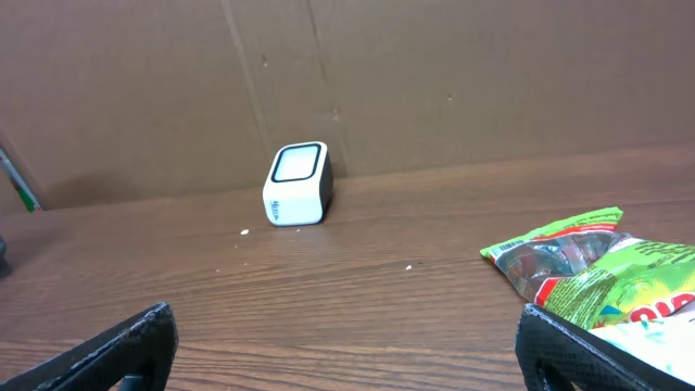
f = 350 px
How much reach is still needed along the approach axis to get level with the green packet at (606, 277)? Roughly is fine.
The green packet at (606, 277) is 14 cm ahead.
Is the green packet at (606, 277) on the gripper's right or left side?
Right, I think.
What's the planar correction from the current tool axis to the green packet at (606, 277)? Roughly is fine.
Move the gripper 20 cm to the right and 10 cm down.
